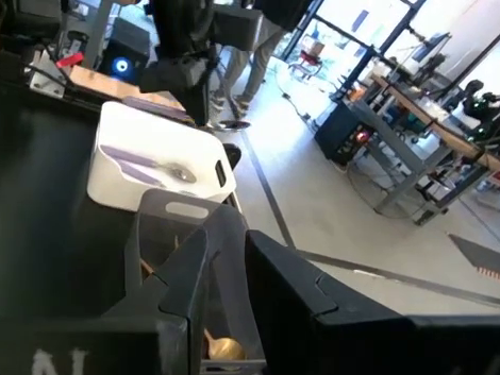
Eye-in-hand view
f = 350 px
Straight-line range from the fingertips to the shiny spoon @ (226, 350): 289 mm.
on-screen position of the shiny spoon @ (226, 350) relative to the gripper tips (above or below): Below.
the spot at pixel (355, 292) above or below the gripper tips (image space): Below.
